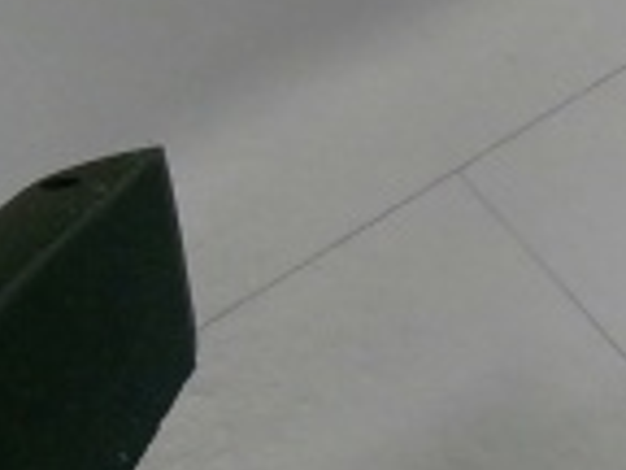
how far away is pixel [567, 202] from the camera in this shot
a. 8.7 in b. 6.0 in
b
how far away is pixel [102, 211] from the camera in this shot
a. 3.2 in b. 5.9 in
a
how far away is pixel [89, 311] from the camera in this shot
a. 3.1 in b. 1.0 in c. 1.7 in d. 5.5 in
a
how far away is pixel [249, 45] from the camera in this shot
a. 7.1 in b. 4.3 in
a
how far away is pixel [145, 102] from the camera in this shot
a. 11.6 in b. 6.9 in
b
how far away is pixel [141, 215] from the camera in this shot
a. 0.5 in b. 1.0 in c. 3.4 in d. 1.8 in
c
